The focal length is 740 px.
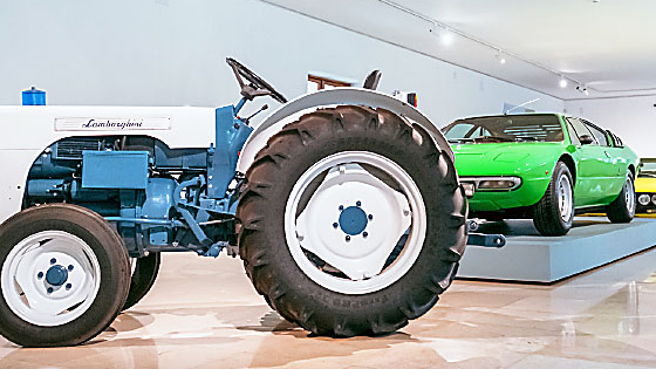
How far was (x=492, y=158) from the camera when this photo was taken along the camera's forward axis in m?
6.37

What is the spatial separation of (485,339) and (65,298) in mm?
1988

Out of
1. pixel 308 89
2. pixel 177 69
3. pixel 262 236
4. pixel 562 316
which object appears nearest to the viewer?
pixel 262 236

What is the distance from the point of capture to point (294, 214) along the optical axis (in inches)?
138

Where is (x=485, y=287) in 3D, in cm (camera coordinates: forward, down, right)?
(540, 75, 115)

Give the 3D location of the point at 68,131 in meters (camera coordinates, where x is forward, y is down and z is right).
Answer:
(3.74, -0.26, -1.28)

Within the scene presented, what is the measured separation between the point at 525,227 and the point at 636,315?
11.4 feet

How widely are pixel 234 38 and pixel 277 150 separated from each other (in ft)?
25.2

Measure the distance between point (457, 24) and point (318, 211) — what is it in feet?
34.3

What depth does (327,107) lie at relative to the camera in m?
3.75

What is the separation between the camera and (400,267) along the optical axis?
350 cm

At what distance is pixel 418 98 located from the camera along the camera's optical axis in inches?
619

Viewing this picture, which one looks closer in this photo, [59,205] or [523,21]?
[59,205]

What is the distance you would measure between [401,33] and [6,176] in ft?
36.2

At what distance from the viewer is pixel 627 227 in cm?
739

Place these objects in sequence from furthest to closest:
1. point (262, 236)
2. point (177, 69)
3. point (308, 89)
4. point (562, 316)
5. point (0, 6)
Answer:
1. point (308, 89)
2. point (177, 69)
3. point (0, 6)
4. point (562, 316)
5. point (262, 236)

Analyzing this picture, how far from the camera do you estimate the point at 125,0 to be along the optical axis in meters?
9.15

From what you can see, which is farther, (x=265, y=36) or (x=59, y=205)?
(x=265, y=36)

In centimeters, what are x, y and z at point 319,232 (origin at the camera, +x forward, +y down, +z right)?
(358, 23, -4)

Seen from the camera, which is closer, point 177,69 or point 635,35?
point 177,69

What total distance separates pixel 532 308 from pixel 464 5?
8.37 meters

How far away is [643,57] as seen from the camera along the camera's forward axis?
16.9 metres

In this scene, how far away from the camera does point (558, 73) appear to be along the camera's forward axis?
19.3m
